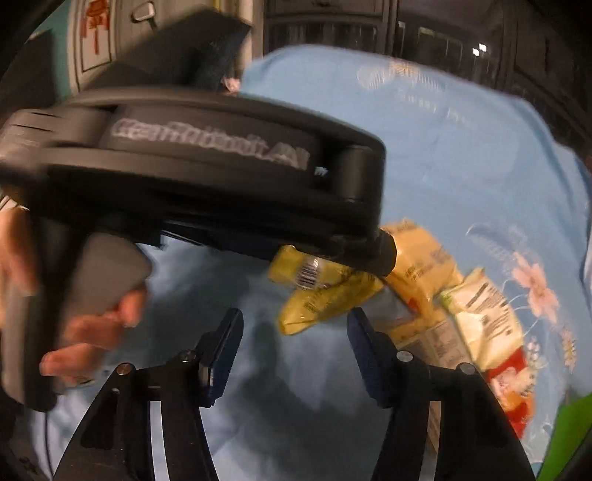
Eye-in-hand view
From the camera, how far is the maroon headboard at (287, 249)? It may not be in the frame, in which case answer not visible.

not visible

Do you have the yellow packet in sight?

Yes.

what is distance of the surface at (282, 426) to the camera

Roughly 10 cm.

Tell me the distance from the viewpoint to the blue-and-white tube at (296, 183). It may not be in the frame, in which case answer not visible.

not visible

